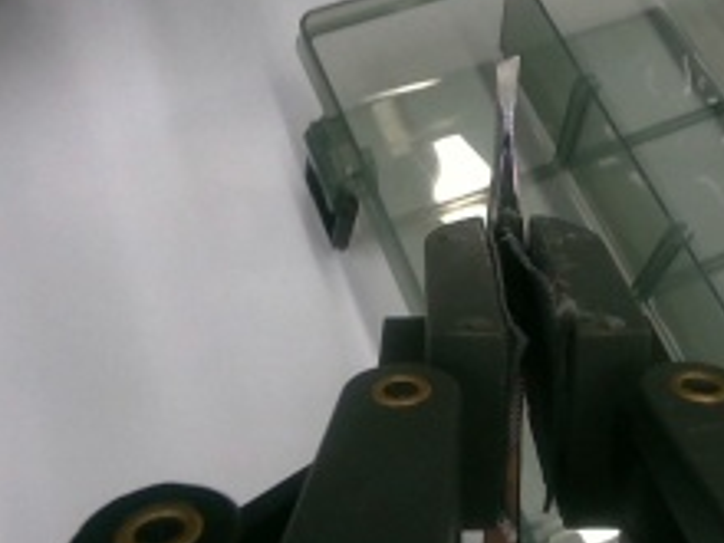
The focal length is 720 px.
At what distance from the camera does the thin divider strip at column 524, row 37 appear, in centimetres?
21.7 cm
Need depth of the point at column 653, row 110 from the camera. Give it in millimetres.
227 mm
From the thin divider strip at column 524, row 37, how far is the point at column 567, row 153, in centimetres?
3.8 cm
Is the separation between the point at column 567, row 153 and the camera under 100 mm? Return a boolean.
false
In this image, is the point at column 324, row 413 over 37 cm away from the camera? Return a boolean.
false
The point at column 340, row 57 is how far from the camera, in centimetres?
22.6 cm
